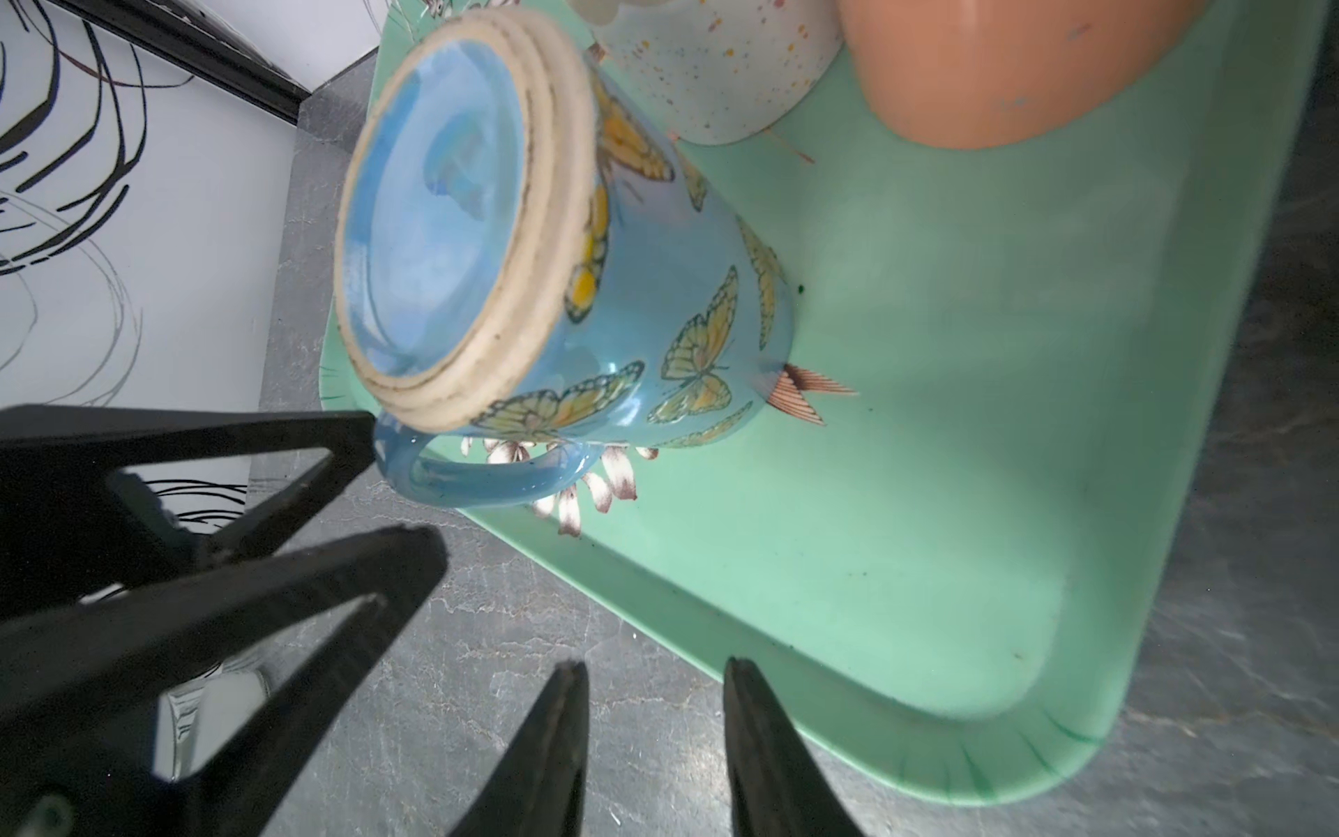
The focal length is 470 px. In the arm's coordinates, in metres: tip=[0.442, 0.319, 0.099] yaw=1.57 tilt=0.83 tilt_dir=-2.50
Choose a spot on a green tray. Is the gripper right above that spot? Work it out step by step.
Green tray: at (923, 553)
Where the gripper would land: (787, 610)
Gap right in the picture ≈ 0.042 m
Gap up in the picture ≈ 0.021 m
Picture right, in the arm's axes = (cos(yaw), sin(yaw)) = (cos(1.57), sin(1.57)) = (0.001, 1.000)
Picture up, in the arm's axes = (-sin(yaw), cos(yaw)) = (-1.000, 0.001)
Move = gap right × picture right + gap up × picture up = 0.042 × (0.001, 1.000) + 0.021 × (-1.000, 0.001) = (-0.021, 0.042) m
Target = tip + move = (0.442, 0.319) + (-0.021, 0.042) = (0.421, 0.361) m
Distance to move = √((-0.021)² + 0.042²) = 0.047 m
Lined up (within 0.02 m)? 0.047 ≥ 0.02, so no
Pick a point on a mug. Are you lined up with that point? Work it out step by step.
Mug: at (565, 300)
Where the gripper would land: (787, 610)
Gap right in the picture ≈ 0.001 m
Gap up in the picture ≈ 0.066 m
Picture right, in the arm's axes = (cos(yaw), sin(yaw)) = (cos(1.57), sin(1.57)) = (0.001, 1.000)
Picture up, in the arm's axes = (-sin(yaw), cos(yaw)) = (-1.000, 0.001)
Move = gap right × picture right + gap up × picture up = 0.001 × (0.001, 1.000) + 0.066 × (-1.000, 0.001) = (-0.066, 0.001) m
Target = tip + move = (0.442, 0.319) + (-0.066, 0.001) = (0.376, 0.320) m
Distance to move = √((-0.066)² + 0.001²) = 0.066 m
Lined up (within 0.02 m)? 0.066 ≥ 0.02, so no
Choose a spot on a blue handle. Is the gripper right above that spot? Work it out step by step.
Blue handle: at (560, 469)
Where the gripper would land: (787, 610)
Gap right in the picture ≈ -0.071 m
Gap up in the picture ≈ 0.046 m
Picture right, in the arm's axes = (cos(yaw), sin(yaw)) = (cos(1.57), sin(1.57)) = (0.001, 1.000)
Picture up, in the arm's axes = (-sin(yaw), cos(yaw)) = (-1.000, 0.001)
Move = gap right × picture right + gap up × picture up = -0.071 × (0.001, 1.000) + 0.046 × (-1.000, 0.001) = (-0.046, -0.071) m
Target = tip + move = (0.442, 0.319) + (-0.046, -0.071) = (0.396, 0.248) m
Distance to move = √((-0.046)² + (-0.071)²) = 0.085 m
Lined up (within 0.02 m)? 0.085 ≥ 0.02, so no
